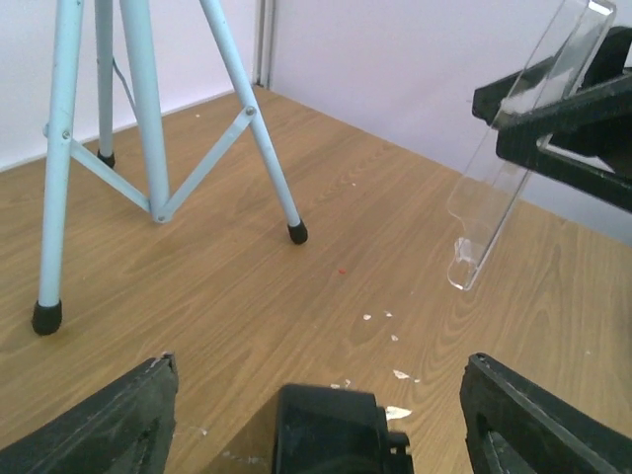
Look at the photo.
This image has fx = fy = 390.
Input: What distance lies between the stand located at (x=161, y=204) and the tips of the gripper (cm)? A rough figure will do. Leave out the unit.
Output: 32
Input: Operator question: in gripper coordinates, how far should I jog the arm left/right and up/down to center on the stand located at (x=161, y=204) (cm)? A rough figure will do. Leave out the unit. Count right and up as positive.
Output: -15, -6
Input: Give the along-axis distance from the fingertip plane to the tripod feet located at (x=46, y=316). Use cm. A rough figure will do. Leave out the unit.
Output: 17
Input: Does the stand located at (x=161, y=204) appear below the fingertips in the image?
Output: no
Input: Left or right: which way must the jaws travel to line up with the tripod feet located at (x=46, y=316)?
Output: left
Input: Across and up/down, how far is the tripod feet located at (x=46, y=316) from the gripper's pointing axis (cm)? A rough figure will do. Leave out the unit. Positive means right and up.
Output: -21, -11
